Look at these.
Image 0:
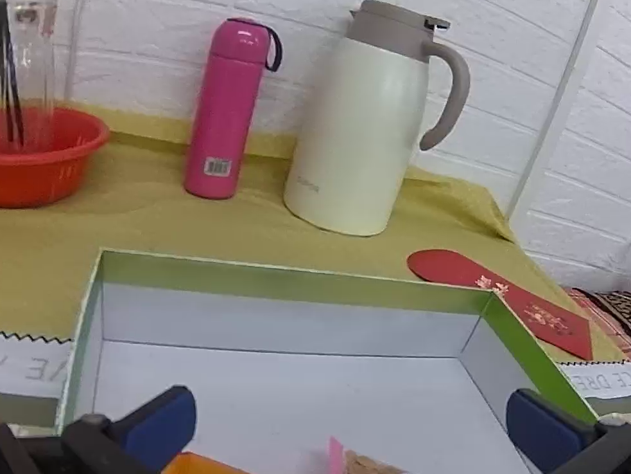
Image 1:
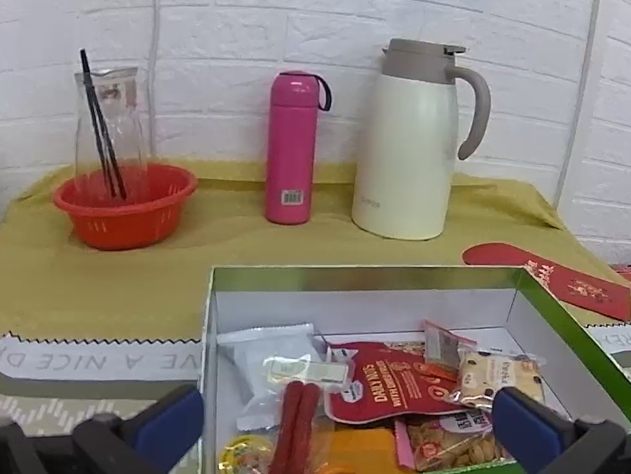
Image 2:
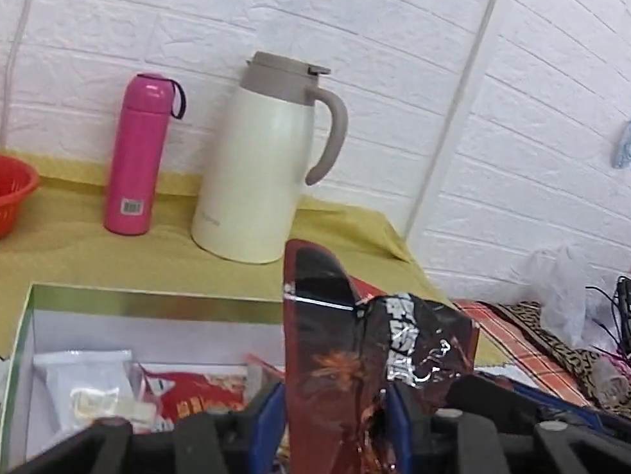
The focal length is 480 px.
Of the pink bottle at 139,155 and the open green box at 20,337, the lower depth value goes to the open green box.
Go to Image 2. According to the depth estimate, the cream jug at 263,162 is 55.1 cm from the camera.
